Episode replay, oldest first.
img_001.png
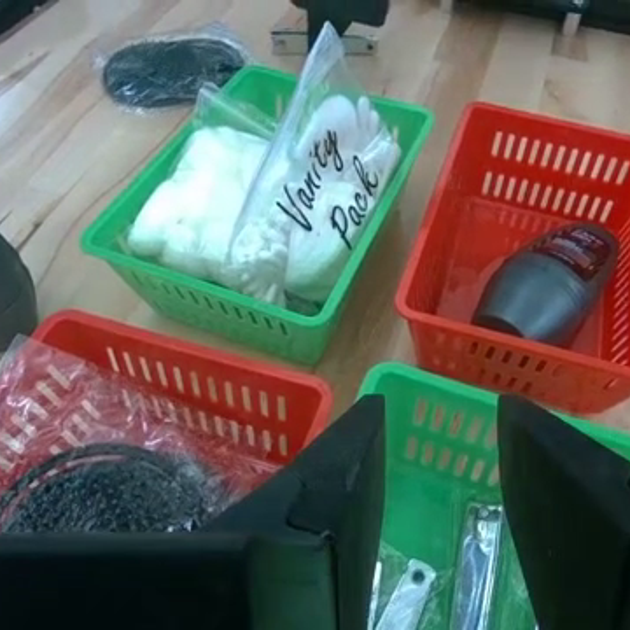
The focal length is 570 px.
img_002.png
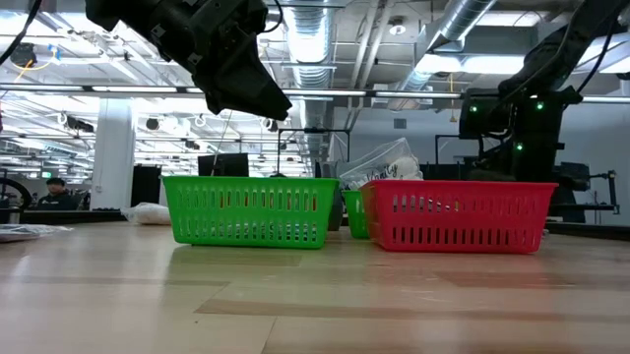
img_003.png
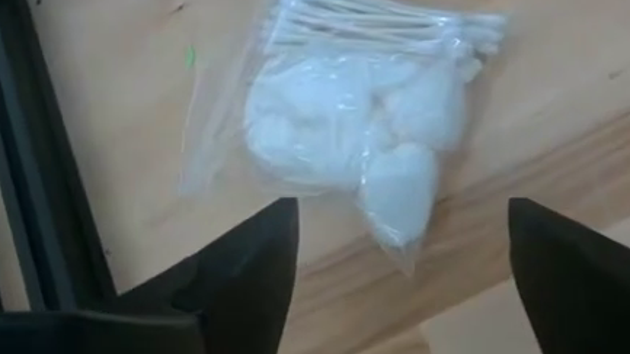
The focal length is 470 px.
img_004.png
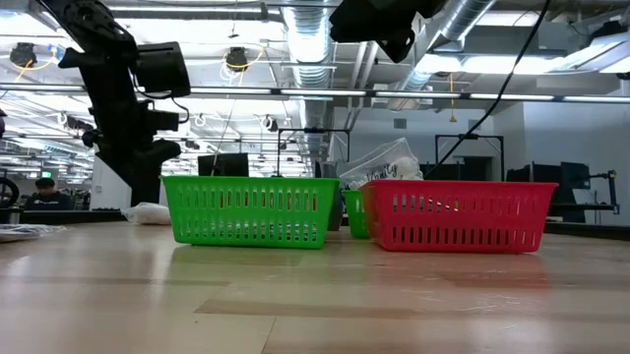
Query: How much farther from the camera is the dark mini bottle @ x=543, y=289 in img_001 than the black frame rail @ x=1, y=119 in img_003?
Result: 5 cm
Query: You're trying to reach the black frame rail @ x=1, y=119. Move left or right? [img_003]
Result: left
